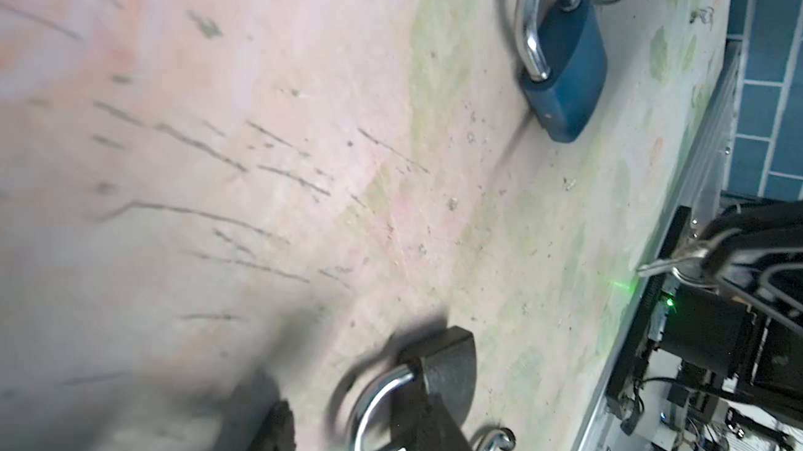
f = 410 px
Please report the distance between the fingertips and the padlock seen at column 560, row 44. 12.4 centimeters in a straight line.
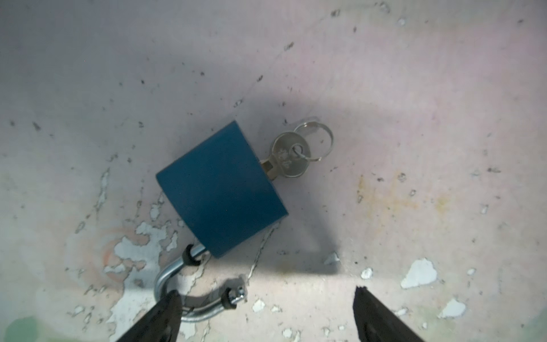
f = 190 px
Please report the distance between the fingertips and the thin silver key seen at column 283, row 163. 6.2 centimeters in a straight line.
